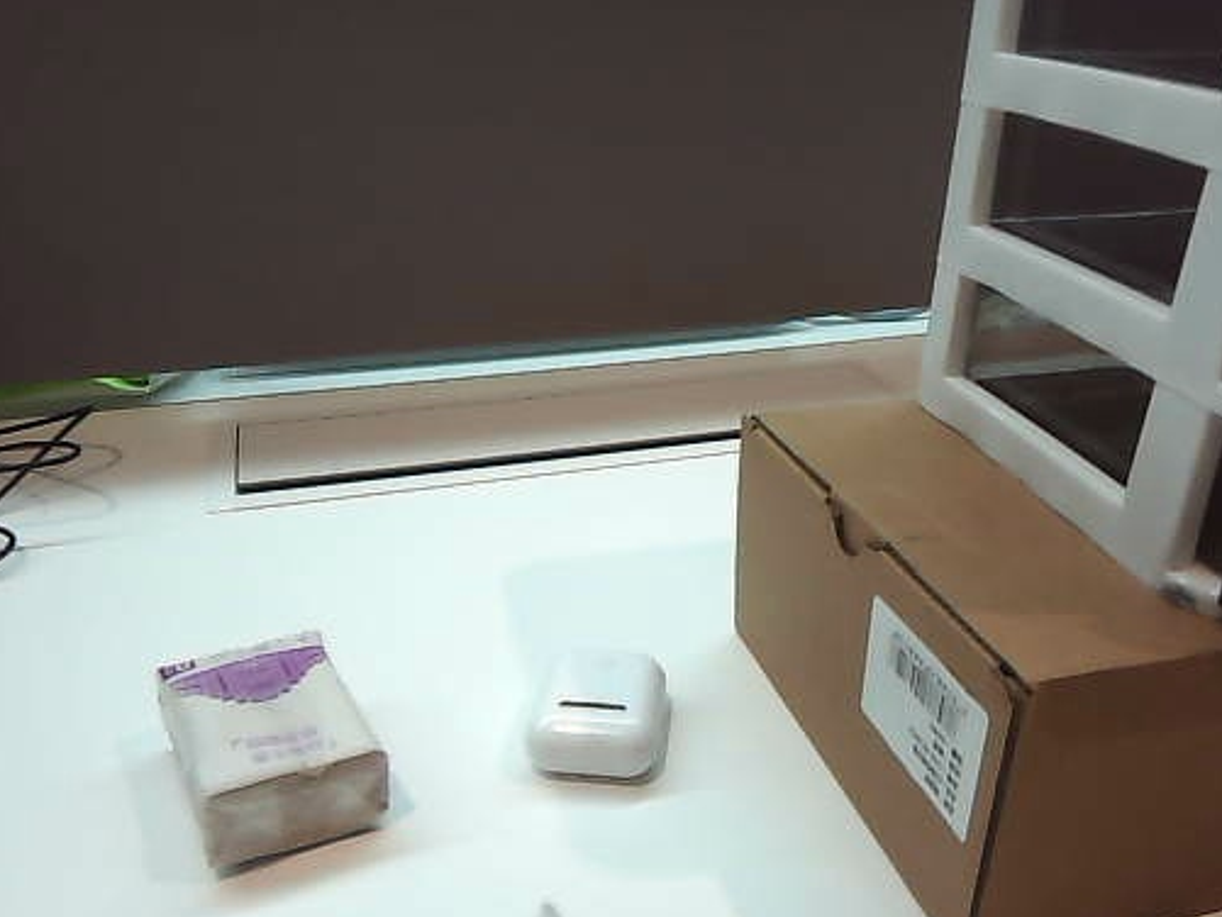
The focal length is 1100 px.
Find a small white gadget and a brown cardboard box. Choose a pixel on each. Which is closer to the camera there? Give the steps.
Small white gadget: at (601, 715), depth ≈ 34.5 cm
Brown cardboard box: at (1142, 764), depth ≈ 27.2 cm
Depths: 27.2 < 34.5
Closer to the camera: brown cardboard box
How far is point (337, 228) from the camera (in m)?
0.614
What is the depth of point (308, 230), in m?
0.611
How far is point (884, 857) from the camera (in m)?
0.324
